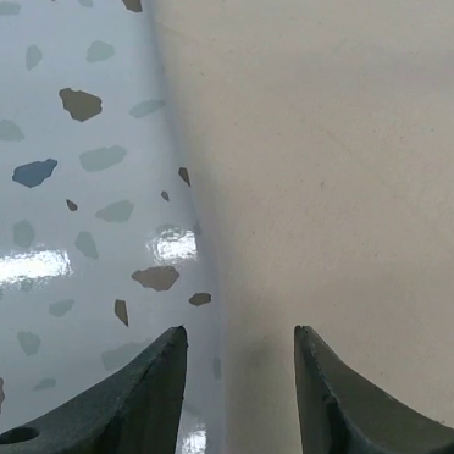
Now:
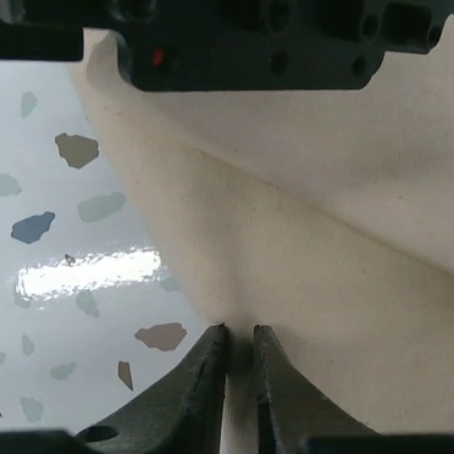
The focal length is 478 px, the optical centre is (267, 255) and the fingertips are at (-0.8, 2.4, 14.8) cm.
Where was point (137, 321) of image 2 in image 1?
[134, 263]
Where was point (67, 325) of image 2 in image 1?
[66, 264]
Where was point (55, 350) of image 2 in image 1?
[53, 288]
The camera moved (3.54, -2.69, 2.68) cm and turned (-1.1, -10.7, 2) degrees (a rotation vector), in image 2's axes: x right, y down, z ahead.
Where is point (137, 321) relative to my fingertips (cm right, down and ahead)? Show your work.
Same point in image 1: (134, 263)
Lens distortion: small
Without the rotation = (134, 263) rotated by (1.1, 10.7, -2) degrees = (227, 257)
Disparity in x = 227 − 137 = 90 px
Pixels from centre = 227 − 267 = -40 px
Depth = (focal length × move right − pixels from centre × move ahead) / disparity = (478 × 3.54 − (-40) × 2.68) / 90 = (1692.12 − (-107.2)) / 90 = 1799.32 / 90 = 20.0 cm
Right of the camera = (x − centre x) × depth / focal length = (137 − 267) × 20.0 / 478 = -5.4 cm
Down from the camera = (y − centre y) × depth / focal length = (321 − 255) × 20.0 / 478 = 2.8 cm
From the fingertips = (right, down, depth) − fingertips = (-5.4, 2.8, 20.0) − (-0.8, 2.4, 14.8) = (-4.6, 0.4, 5.2) cm
Would the fingertips close on that exact spot? no
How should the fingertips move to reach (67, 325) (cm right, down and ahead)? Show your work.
Same point in image 1: (66, 264)
Lens distortion: small
Without the rotation = (66, 264) rotated by (1.1, 10.7, -2) degrees = (165, 260)
Disparity in x = 165 − 67 = 98 px
Pixels from centre = 165 − 267 = -102 px
Depth = (focal length × move right − pixels from centre × move ahead) / disparity = (478 × 3.54 − (-102) × 2.68) / 98 = (1692.12 − (-273.36)) / 98 = 1965.48 / 98 = 20.1 cm
Right of the camera = (x − centre x) × depth / focal length = (67 − 267) × 20.1 / 478 = -8.4 cm
Down from the camera = (y − centre y) × depth / focal length = (325 − 255) × 20.1 / 478 = 2.9 cm
From the fingertips = (right, down, depth) − fingertips = (-8.4, 2.9, 20.1) − (-0.8, 2.4, 14.8) = (-7.6, 0.5, 5.3) cm
Would the fingertips close on that exact spot? no
